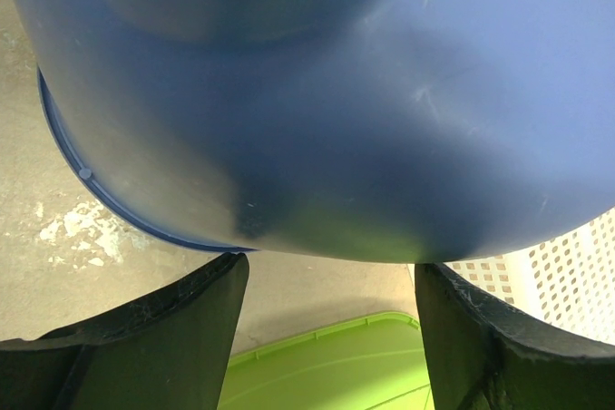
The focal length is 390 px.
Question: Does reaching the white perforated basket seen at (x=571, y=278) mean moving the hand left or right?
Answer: Easy: right.

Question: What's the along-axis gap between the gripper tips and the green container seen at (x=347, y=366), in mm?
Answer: 17 mm in the pointing direction.

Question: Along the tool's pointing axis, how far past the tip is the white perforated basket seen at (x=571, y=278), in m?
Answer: Around 0.096 m to go.

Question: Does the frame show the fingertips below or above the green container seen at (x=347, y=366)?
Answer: The fingertips appear above the green container seen at (x=347, y=366) in the frame.

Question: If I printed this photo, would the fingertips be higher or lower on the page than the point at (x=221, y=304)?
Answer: In the photo, the fingertips appear higher than the point at (x=221, y=304).

